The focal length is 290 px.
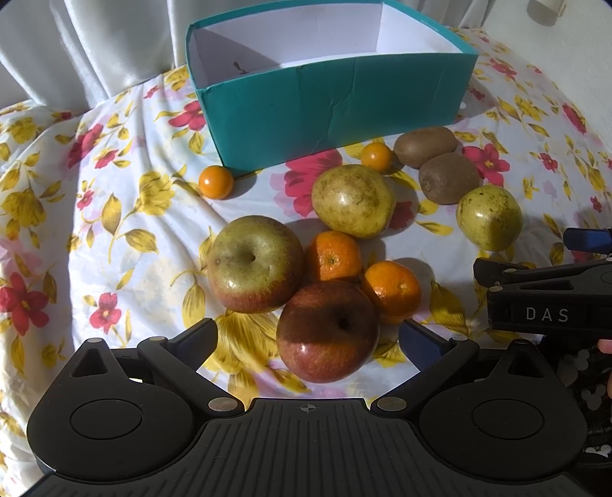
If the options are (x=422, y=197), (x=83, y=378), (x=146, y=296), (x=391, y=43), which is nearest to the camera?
(x=83, y=378)

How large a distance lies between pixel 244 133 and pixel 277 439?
0.22 m

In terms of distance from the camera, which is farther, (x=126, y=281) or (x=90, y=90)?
(x=90, y=90)

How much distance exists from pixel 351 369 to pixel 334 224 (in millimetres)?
105

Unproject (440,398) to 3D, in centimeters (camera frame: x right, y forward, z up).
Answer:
(3.3, 5.9, -3.7)

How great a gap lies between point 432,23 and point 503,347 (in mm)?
368

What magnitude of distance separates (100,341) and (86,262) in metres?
0.22

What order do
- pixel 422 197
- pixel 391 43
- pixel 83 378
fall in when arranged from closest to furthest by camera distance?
pixel 83 378
pixel 422 197
pixel 391 43

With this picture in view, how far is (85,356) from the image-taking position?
0.07 metres

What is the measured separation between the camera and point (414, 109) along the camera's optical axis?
254 mm

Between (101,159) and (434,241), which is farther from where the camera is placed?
(101,159)

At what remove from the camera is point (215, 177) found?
0.24m

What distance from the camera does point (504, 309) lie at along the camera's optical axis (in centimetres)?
9.9

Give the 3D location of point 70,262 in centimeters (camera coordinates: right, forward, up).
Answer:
(-26.4, 23.8, -1.2)

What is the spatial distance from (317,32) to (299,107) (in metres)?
0.23

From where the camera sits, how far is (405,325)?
125 mm

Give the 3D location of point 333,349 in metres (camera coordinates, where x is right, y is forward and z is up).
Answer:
(0.015, 0.154, -0.055)

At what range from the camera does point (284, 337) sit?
0.533 feet

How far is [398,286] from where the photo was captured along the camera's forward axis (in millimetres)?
187

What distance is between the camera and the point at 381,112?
247mm

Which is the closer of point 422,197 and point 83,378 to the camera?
point 83,378

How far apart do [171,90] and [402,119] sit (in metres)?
0.33

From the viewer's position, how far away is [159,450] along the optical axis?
4.1 cm
